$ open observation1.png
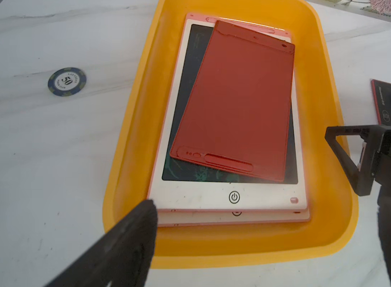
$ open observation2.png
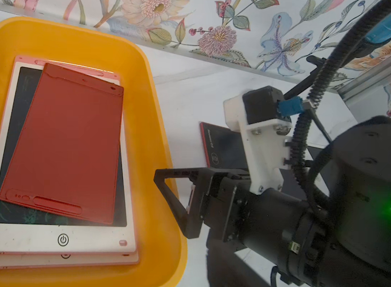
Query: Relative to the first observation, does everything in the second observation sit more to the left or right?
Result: Left
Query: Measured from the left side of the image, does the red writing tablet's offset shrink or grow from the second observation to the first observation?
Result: Grow
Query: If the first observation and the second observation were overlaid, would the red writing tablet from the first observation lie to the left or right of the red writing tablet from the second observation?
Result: Right
